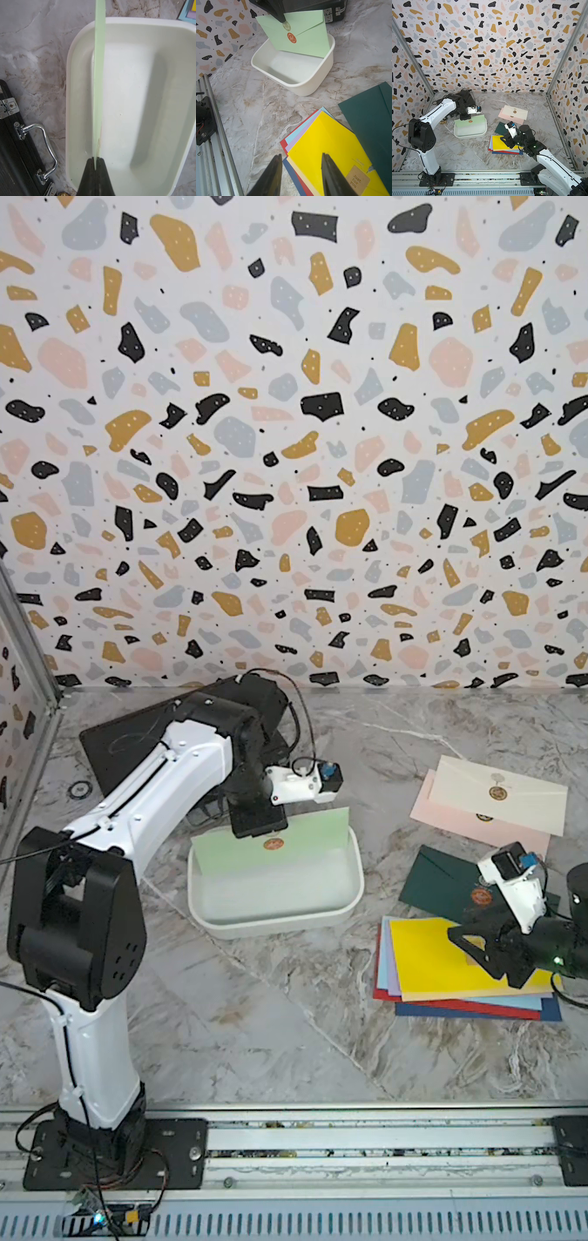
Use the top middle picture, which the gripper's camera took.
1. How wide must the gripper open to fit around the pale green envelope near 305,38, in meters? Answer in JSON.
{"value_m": 0.099}
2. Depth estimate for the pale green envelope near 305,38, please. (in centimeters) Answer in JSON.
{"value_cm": 26.5}
